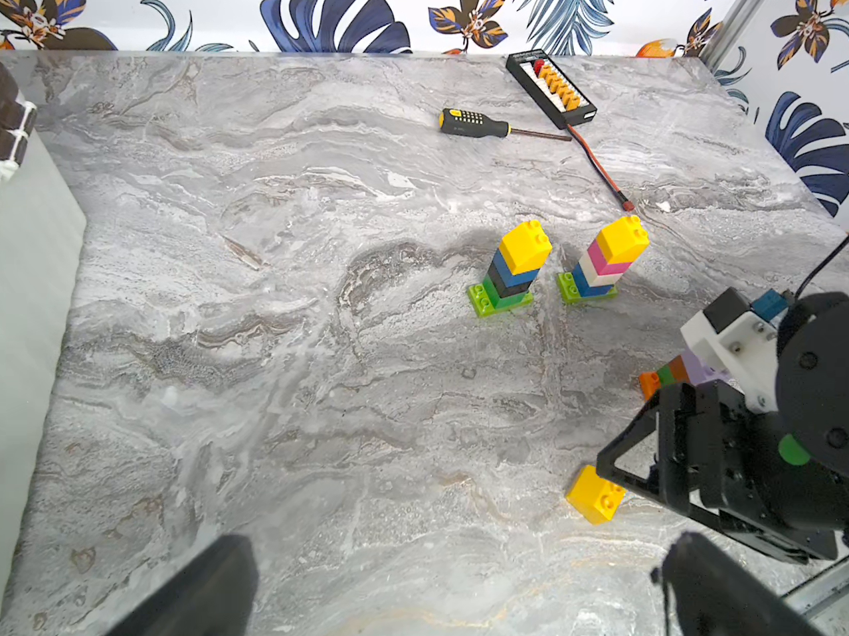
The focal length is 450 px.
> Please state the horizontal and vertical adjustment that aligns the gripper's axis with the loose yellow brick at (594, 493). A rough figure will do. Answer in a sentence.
Move the gripper 11 cm right and 20 cm down.
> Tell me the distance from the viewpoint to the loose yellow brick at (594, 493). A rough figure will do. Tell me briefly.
Around 36 cm.
